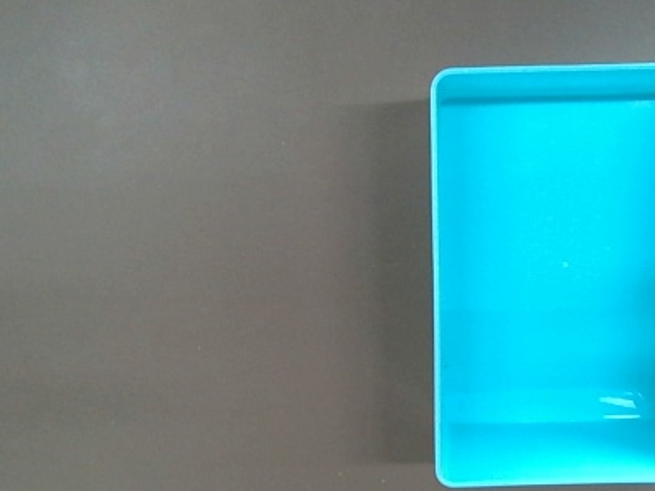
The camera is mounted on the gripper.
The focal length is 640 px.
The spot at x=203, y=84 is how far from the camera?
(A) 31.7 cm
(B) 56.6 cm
B

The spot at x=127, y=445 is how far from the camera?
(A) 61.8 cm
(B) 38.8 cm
A

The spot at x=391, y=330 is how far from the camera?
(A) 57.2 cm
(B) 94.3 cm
A

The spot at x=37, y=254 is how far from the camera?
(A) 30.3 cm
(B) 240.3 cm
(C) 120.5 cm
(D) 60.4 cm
D

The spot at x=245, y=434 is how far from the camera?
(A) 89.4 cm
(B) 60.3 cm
B

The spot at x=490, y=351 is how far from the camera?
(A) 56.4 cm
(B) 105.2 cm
A

